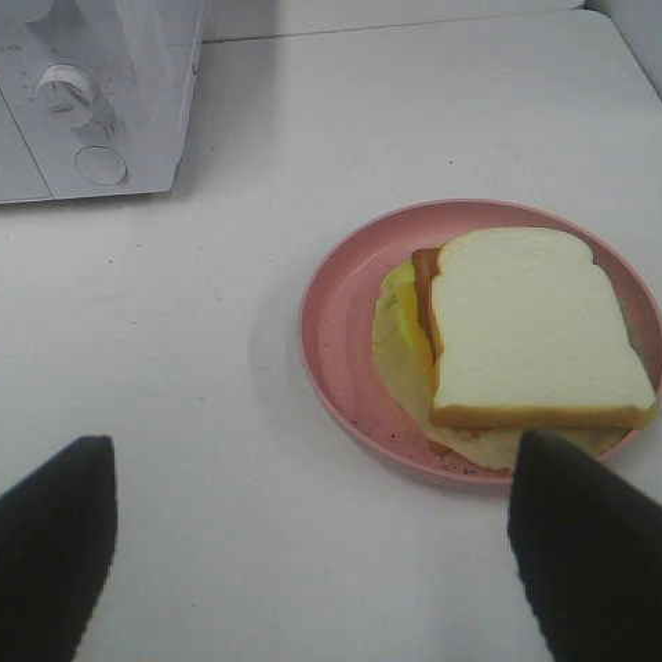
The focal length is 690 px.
Is the sandwich at x=534, y=331 positioned less than 100 millimetres from the arm's fingertips? Format: JSON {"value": false}
How much more forward travel do the fingers need to be level with the round pink plate at x=334, y=324? [millimetres] Format: JSON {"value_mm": 304}
Operator question: is the round pink plate at x=334, y=324 on the right of the gripper? Format: JSON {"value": true}
